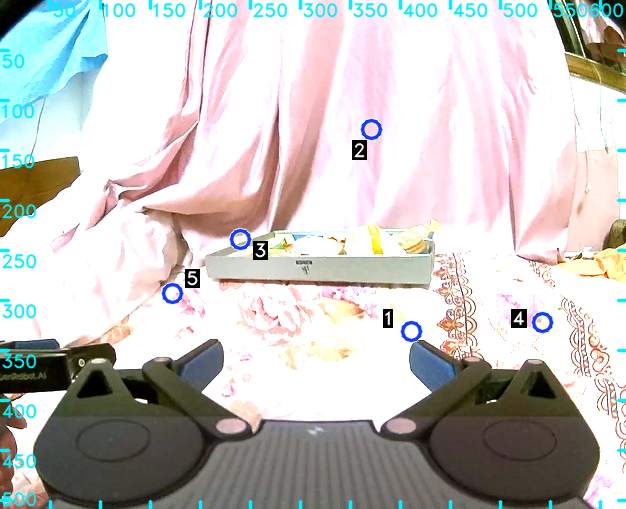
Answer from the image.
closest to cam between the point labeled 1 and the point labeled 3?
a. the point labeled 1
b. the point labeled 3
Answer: a
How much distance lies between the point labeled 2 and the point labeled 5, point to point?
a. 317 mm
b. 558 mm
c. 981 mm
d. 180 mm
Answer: b
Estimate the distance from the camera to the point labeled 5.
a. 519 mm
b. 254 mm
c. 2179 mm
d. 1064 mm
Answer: a
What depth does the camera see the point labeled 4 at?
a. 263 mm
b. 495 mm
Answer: a
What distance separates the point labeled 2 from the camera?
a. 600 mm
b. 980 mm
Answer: a
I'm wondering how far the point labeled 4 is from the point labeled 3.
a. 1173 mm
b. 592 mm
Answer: b
